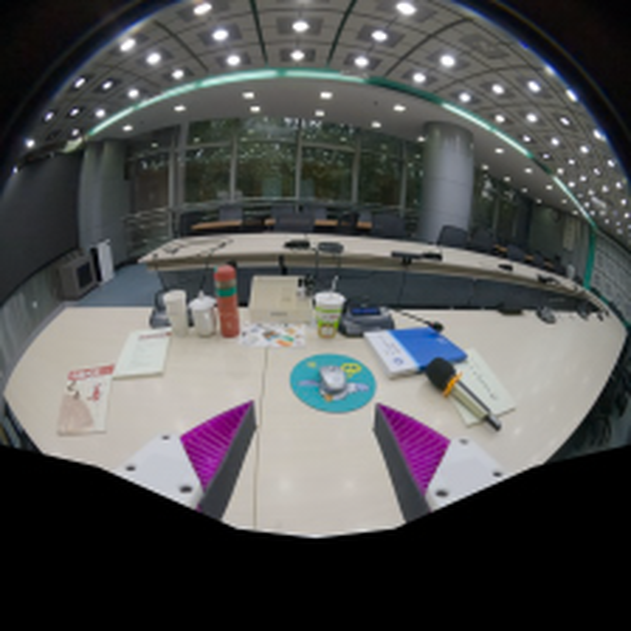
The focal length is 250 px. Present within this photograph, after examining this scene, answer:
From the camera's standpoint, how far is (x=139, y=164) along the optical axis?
3592mm

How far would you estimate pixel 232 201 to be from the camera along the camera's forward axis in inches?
185.16

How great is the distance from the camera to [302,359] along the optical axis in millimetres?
692

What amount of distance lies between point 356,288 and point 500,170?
20.491 ft

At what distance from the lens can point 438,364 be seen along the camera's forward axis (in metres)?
0.582

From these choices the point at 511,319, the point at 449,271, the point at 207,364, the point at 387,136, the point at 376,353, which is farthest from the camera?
the point at 387,136

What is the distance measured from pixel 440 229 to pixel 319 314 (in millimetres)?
3923

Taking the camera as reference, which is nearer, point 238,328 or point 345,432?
point 345,432

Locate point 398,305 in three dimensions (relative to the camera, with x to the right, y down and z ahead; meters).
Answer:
(0.782, -0.087, 2.248)

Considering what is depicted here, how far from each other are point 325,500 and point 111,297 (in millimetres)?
3887

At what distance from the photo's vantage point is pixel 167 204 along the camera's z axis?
166.99 inches

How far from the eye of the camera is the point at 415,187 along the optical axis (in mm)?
5208

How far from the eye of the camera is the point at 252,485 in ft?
1.122

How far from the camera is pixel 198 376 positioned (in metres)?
0.589

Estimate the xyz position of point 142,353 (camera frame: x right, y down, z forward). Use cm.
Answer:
(-53.8, 12.0, 61.7)

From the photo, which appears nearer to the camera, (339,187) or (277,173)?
(277,173)

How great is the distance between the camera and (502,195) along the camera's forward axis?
5.496m

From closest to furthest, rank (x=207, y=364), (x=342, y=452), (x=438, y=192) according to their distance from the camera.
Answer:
(x=342, y=452) → (x=207, y=364) → (x=438, y=192)

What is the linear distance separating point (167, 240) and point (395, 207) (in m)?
5.388

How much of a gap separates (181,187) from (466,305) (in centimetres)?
562.5

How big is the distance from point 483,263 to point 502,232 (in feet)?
20.762

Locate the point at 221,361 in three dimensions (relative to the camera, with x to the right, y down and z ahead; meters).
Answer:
(-0.268, 0.133, 0.654)

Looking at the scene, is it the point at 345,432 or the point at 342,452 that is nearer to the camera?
the point at 342,452
